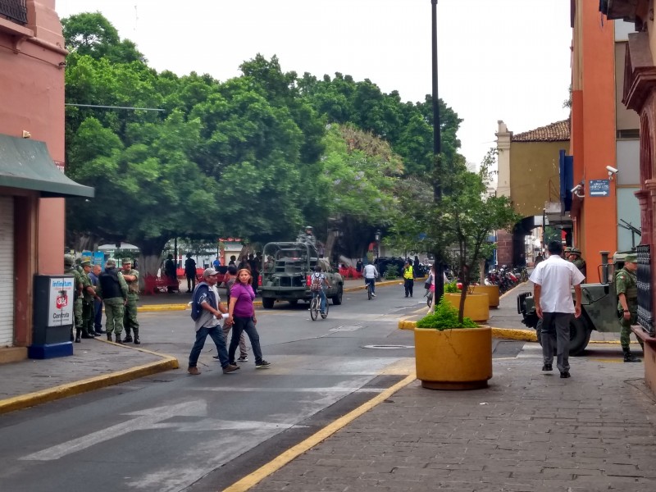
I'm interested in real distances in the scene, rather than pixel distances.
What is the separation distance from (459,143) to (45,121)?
58.4 metres

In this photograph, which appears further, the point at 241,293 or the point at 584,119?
the point at 584,119

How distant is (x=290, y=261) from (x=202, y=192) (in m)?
6.02

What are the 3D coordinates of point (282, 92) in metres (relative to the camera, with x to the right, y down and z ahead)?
(-2.09, -7.07, 41.91)

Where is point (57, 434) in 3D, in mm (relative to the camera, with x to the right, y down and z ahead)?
(-2701, 1881, 9109)

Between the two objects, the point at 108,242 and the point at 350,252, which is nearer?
the point at 108,242

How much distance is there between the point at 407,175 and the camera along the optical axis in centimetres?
6312

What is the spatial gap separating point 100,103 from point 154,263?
791cm

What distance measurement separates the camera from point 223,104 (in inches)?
1503

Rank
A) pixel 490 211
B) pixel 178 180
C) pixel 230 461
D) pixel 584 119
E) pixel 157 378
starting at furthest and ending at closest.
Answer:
1. pixel 178 180
2. pixel 584 119
3. pixel 157 378
4. pixel 490 211
5. pixel 230 461

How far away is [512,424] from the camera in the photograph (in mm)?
8531

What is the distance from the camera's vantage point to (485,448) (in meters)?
7.43

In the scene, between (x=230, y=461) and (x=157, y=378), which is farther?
(x=157, y=378)

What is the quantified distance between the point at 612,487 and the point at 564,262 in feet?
19.7

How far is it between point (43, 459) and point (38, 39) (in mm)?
9530

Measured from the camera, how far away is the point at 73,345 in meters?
17.2

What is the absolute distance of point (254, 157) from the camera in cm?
3816

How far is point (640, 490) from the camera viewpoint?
5.96 metres

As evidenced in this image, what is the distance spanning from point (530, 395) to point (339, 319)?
1602 centimetres

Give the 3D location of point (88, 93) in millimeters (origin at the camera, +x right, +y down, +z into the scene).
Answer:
(-9426, -5999, 35938)

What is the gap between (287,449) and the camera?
7.97m

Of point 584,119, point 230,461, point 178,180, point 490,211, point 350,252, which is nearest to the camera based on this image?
point 230,461

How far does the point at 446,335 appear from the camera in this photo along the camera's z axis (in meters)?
10.8
